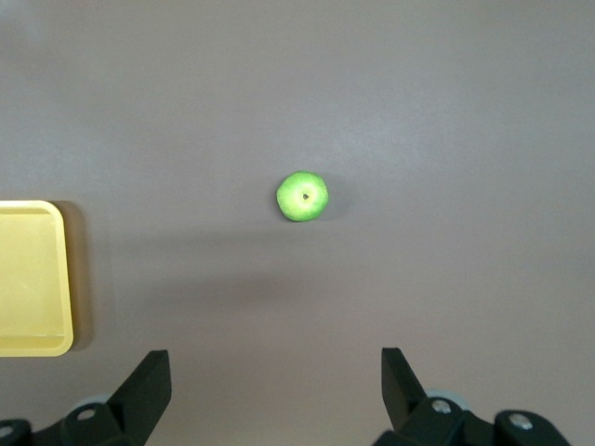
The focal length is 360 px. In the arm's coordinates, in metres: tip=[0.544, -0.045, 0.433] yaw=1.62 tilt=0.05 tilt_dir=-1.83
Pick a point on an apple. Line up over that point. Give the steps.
Apple: pixel (302, 195)
Where the gripper would land: (302, 233)
Offset right in the picture ≈ 0.003 m
Offset up in the picture ≈ 0.064 m
Picture right, in the arm's axes = (cos(yaw), sin(yaw)) = (cos(1.62), sin(1.62)) = (-0.049, 0.999)
Picture up, in the arm's axes = (-sin(yaw), cos(yaw)) = (-0.999, -0.049)
Move = offset right · picture right + offset up · picture up = 0.003 · (-0.049, 0.999) + 0.064 · (-0.999, -0.049) = (-0.064, 0.000) m
Target = tip + move = (0.544, -0.045) + (-0.064, 0.000) = (0.480, -0.045) m
Length of the move = √((-0.064)² + 0.000²) = 0.064 m
Lined up before the move (within 0.02 m)? 0.064 ≥ 0.02, so no
